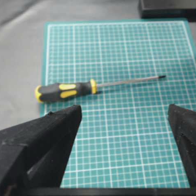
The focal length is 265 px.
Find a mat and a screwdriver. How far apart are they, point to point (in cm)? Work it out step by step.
Mat: at (126, 139), depth ≈ 41.1 cm
Screwdriver: at (79, 88), depth ≈ 41.8 cm
Difference in the image plane ≈ 10.8 cm
Depth difference = 41.8 - 41.1 = 0.7 cm
Straight-line distance = √(difference in the image plane² + depth difference²) = √(10.8² + 0.7²) = 10.8 cm
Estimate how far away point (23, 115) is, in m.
0.419
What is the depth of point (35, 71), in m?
0.459
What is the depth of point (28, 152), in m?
0.081
